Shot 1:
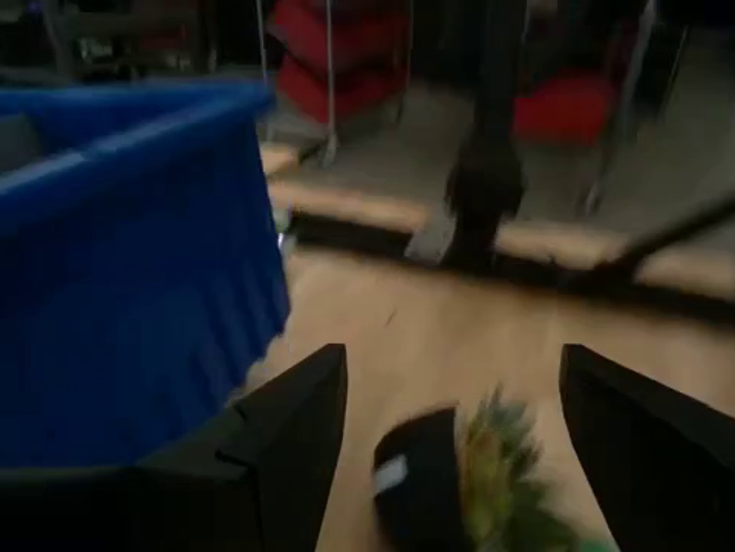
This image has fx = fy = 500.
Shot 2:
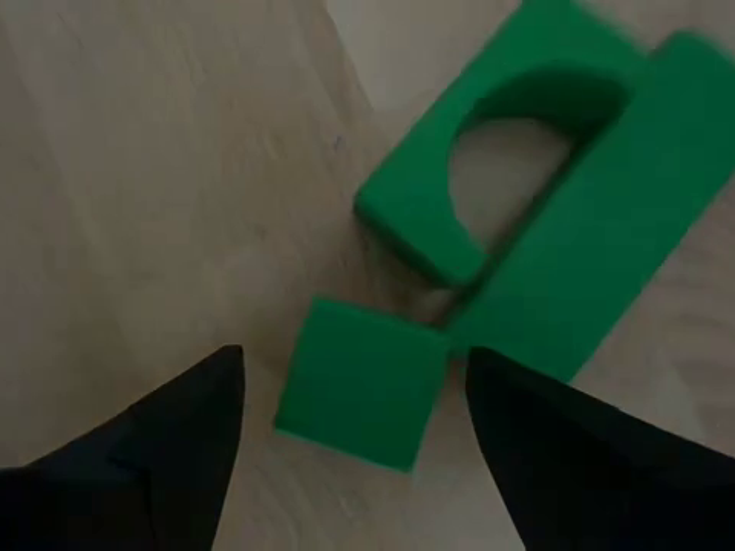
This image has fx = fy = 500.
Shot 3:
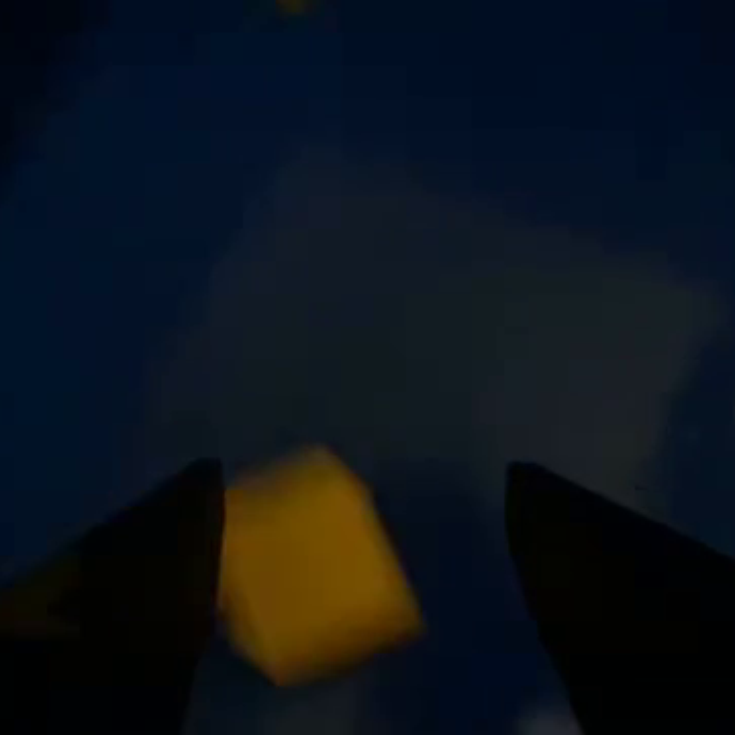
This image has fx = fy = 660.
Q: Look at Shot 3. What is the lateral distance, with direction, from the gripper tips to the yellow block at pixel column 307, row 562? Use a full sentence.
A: Compared with the fingertips, the yellow block at pixel column 307, row 562 sits off to the side by 1.1 centimetres to the left.
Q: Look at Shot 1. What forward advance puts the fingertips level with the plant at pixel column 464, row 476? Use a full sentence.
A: The forward distance from the fingertips along the tool axis to the plant at pixel column 464, row 476 is 13.8 centimetres.
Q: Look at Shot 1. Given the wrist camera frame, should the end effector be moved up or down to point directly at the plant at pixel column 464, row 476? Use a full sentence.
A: For the fingers to point right at the plant at pixel column 464, row 476, the wrist-cam view says move down.
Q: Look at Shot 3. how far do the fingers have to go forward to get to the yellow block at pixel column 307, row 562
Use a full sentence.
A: The yellow block at pixel column 307, row 562 lies ahead of the gripper tips, along the gripper axis, by 0.6 centimetres.
